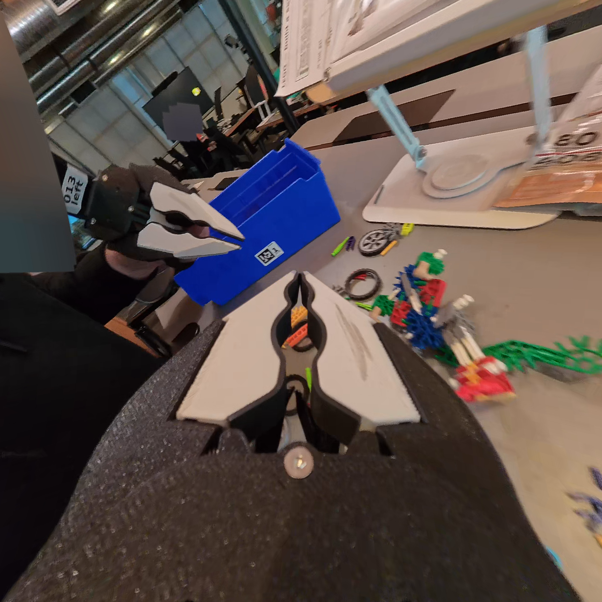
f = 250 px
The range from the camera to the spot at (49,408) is 7.8 inches.
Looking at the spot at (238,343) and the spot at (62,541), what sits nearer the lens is the spot at (62,541).
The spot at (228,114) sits 194.2 inches from the camera.
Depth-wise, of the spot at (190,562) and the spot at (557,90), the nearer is the spot at (190,562).
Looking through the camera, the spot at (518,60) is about 16.2 inches away.
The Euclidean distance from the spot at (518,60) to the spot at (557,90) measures 5.7 inches.
